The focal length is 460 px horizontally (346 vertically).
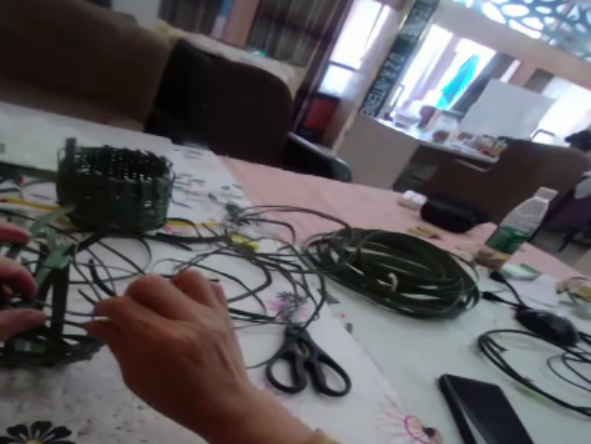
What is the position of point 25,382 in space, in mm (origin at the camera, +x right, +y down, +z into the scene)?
(-209, 161, 315)

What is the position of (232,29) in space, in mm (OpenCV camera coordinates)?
(-643, -2339, 5268)

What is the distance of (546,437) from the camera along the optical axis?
1.421 feet

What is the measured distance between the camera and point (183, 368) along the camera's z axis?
0.233 metres

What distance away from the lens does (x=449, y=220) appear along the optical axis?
1249 millimetres

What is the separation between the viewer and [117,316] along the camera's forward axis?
247mm

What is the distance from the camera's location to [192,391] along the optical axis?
23.4 centimetres

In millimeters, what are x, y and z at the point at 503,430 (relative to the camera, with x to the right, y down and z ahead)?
(213, 278, 424)

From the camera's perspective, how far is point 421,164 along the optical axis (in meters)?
4.129

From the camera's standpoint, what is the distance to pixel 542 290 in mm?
953

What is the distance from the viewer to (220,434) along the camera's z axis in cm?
23.5

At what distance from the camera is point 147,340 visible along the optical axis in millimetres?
234

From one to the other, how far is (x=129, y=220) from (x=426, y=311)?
1.444 ft
